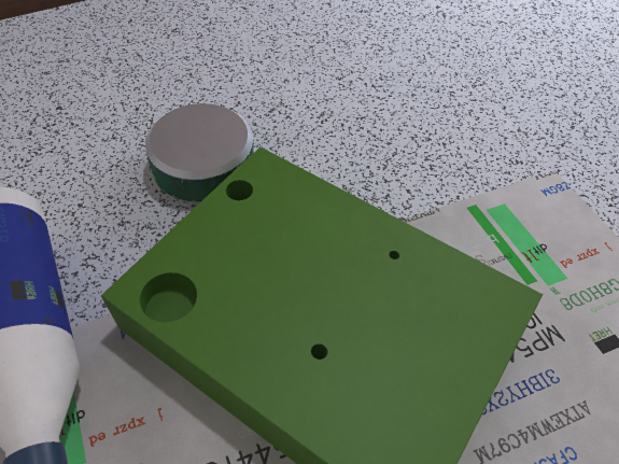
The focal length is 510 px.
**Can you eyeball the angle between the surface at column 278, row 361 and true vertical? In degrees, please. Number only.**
90

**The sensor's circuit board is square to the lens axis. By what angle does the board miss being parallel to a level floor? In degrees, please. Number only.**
37

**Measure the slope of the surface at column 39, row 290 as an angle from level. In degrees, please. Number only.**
50

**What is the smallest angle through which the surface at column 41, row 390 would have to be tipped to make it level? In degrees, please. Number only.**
46

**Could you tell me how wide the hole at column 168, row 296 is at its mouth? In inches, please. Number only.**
1.4

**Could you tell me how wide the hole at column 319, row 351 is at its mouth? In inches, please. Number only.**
0.4

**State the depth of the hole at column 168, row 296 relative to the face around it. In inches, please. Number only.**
0.7

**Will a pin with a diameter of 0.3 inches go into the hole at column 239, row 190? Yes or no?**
yes

